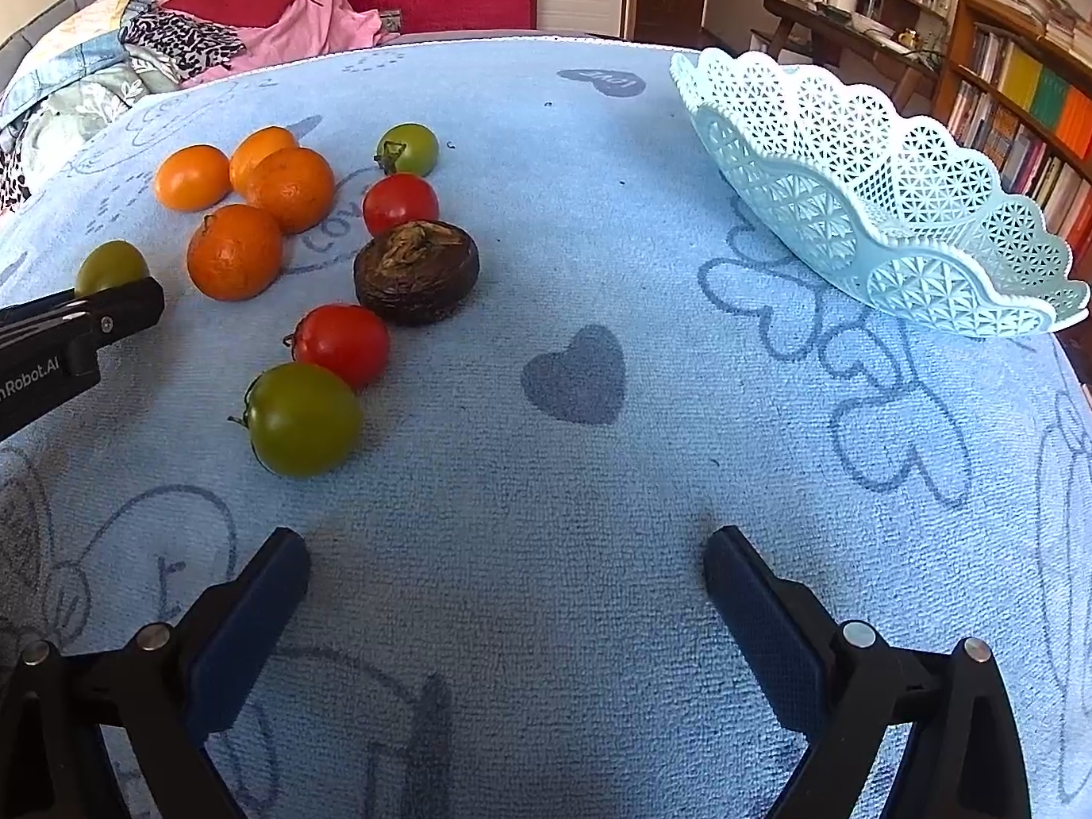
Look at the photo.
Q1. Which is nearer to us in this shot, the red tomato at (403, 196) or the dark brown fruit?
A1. the dark brown fruit

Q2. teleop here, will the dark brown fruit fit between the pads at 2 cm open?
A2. no

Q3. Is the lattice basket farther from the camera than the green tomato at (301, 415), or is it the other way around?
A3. the lattice basket

